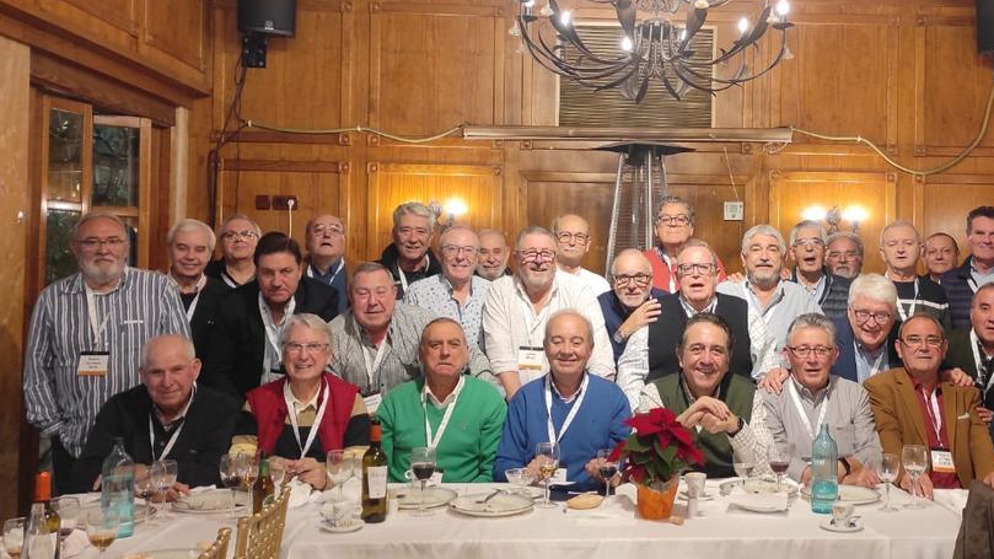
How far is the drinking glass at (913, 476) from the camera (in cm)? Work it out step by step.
Edges: (915, 444), (915, 497)
Real size: about 17.4 cm
Apparent size = 497 - 444 = 53 px
Focal length: about 960 px
Distance from the camera = focal length * real size / apparent size = 960 * 17.4 / 53 = 315.2 cm
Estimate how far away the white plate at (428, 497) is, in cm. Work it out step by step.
Edges: (390, 497), (456, 497)
Real size: about 22.0 cm
Apparent size = 456 - 390 = 66 px
Distance from the camera = focal length * real size / apparent size = 960 * 22.0 / 66 = 320.0 cm
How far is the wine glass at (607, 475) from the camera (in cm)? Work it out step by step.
Edges: (607, 448), (607, 497)
Real size: about 16.2 cm
Apparent size = 497 - 448 = 49 px
Distance from the camera = focal length * real size / apparent size = 960 * 16.2 / 49 = 317.4 cm
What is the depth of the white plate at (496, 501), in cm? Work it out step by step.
Edges: (450, 502), (533, 502)
Real size: about 27.1 cm
Apparent size = 533 - 450 = 83 px
Distance from the camera = focal length * real size / apparent size = 960 * 27.1 / 83 = 313.4 cm
